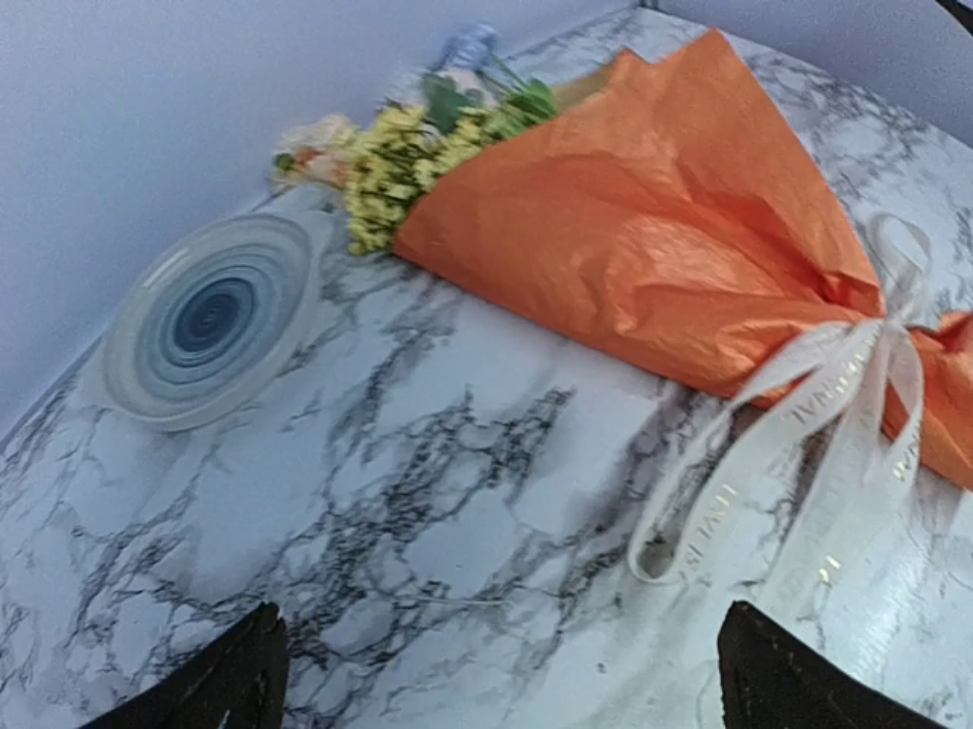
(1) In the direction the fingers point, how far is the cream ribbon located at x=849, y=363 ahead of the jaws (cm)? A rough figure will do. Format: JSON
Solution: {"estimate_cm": 13}
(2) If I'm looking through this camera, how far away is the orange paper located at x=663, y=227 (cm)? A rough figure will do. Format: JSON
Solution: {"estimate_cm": 27}
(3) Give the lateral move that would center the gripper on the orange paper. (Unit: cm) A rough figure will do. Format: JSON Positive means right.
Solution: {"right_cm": 9}
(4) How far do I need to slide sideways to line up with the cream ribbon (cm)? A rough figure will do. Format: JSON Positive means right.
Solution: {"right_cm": 17}
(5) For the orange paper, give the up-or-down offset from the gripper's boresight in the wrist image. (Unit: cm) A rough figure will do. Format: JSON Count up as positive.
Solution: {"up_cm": 5}
